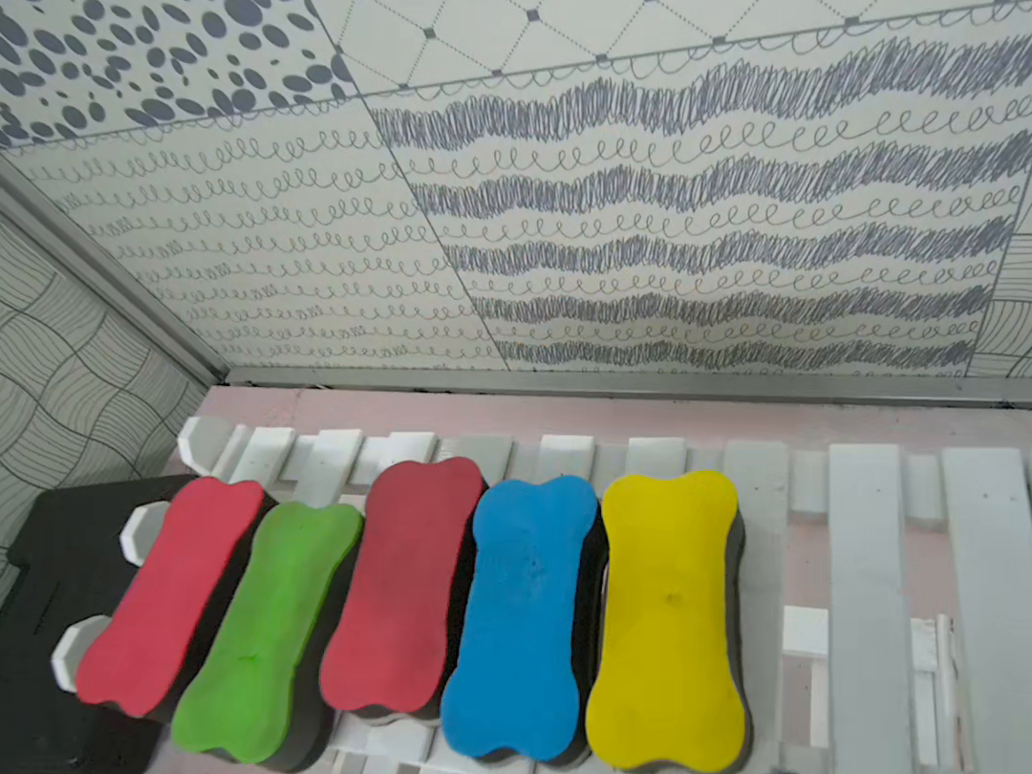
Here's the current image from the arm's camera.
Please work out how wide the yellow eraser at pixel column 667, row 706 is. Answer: 1.3 inches
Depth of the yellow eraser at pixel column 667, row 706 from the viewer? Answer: 5.8 inches
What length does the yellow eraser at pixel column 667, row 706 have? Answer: 2.6 inches
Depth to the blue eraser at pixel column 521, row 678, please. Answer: 6.3 inches
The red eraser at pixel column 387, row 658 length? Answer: 2.7 inches
